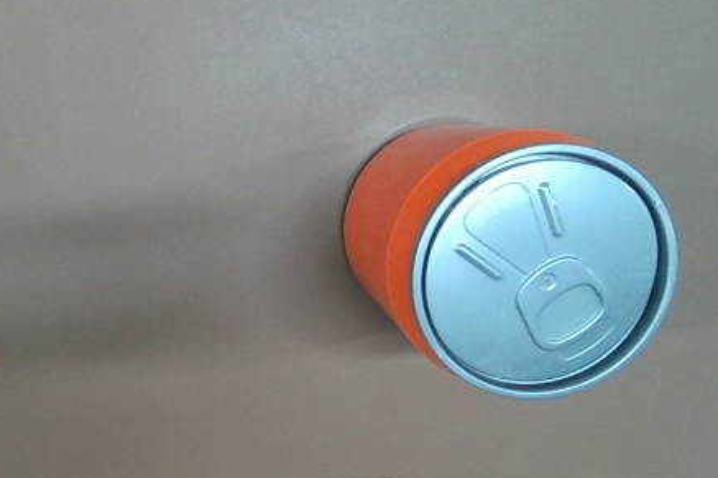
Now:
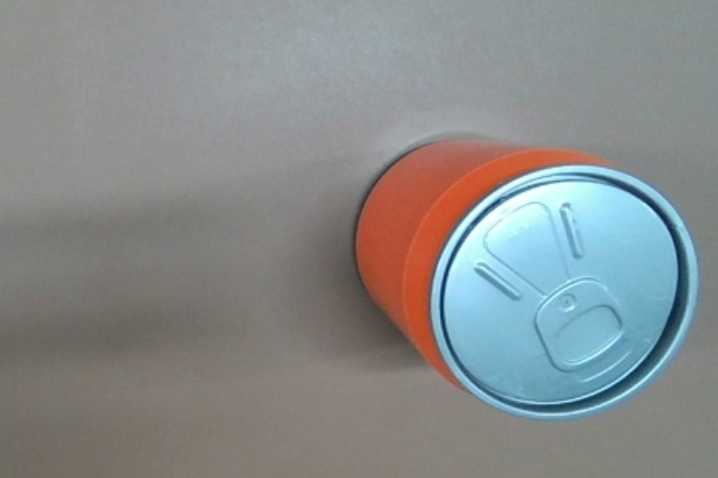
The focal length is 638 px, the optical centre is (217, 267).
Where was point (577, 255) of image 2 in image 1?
[556, 234]
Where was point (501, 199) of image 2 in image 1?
[480, 180]
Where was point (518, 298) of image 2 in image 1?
[499, 278]
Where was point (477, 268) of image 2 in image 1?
[457, 249]
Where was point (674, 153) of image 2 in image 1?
[659, 134]
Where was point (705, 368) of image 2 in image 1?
[696, 348]
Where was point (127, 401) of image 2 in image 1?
[121, 393]
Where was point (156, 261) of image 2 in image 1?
[146, 253]
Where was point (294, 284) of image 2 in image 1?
[284, 273]
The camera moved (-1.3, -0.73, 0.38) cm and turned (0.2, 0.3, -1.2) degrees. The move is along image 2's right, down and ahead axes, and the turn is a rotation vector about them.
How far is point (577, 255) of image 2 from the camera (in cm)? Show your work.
Match in image 1: (556, 234)
Lens distortion: small
Corrected for the turn = (556, 234) rotated by (-0.2, -0.3, 1.2) degrees = (552, 243)
Parallax in x = 552 − 577 = -25 px
Pixels from centre = 552 − 217 = 335 px
Depth = (focal length × move right − pixels from centre × move ahead) ÷ parallax = (638 × (-1.3) − 335 × 0.38) ÷ (-25) = (-829.4 − 127.3) ÷ (-25) = -956.7 ÷ (-25) = 38.3 cm
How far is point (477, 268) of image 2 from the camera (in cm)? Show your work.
Match in image 1: (457, 249)
Lens distortion: small
Corrected for the turn = (457, 249) rotated by (-0.2, -0.3, 1.2) degrees = (453, 256)
Parallax in x = 453 − 477 = -24 px
Pixels from centre = 453 − 217 = 236 px
Depth = (focal length × move right − pixels from centre × move ahead) ÷ parallax = (638 × (-1.3) − 236 × 0.38) ÷ (-24) = (-829.4 − 89.68) ÷ (-24) = -919.08 ÷ (-24) = 38.3 cm
